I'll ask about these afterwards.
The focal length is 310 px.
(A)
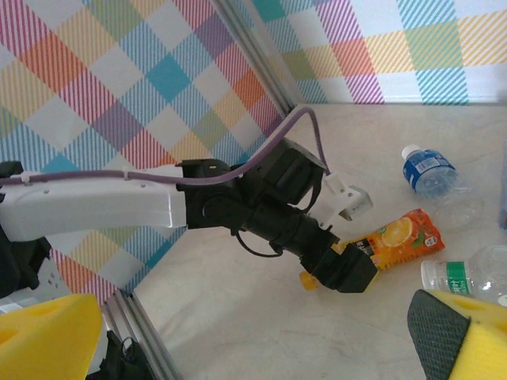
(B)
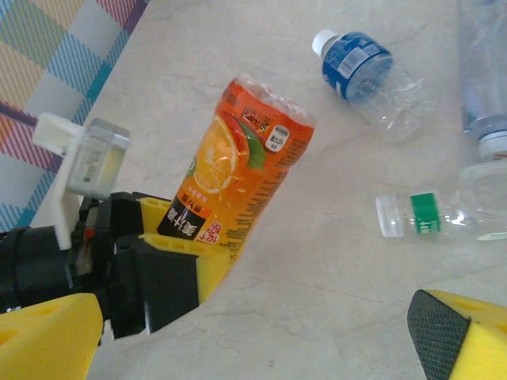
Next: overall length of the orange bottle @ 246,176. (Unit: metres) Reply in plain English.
0.105 meters, roughly.
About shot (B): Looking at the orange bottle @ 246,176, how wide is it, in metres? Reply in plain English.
0.057 meters
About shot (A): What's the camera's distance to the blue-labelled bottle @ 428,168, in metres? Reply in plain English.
Somewhere near 0.461 meters.
